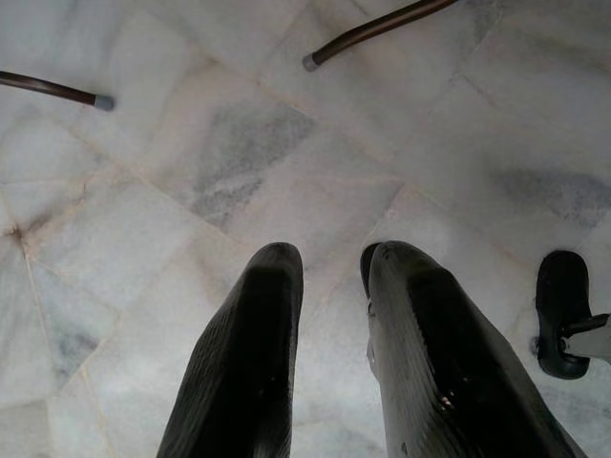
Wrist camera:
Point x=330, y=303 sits 25.7 in from the camera.
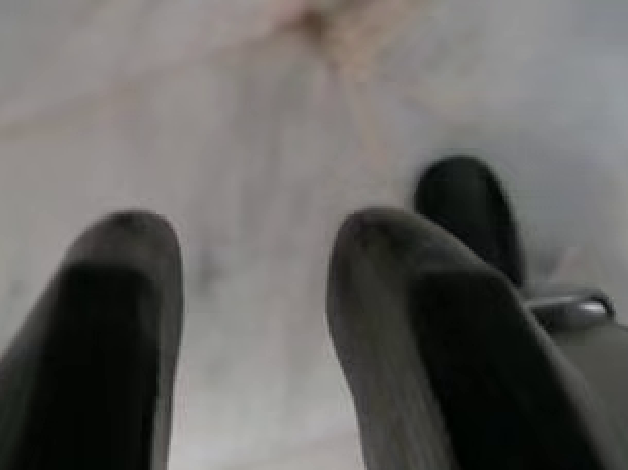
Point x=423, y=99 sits 26.1 in from the camera.
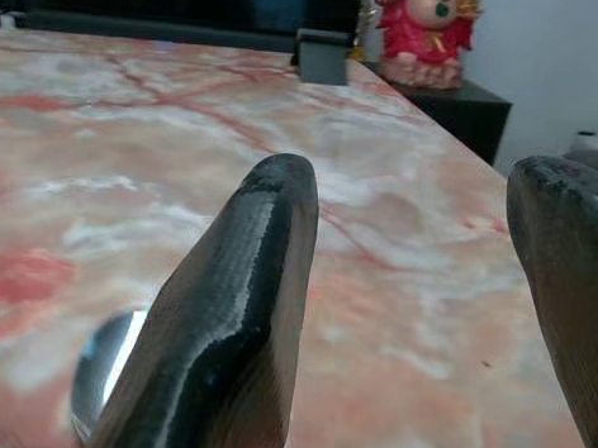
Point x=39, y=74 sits 22.3 in from the camera.
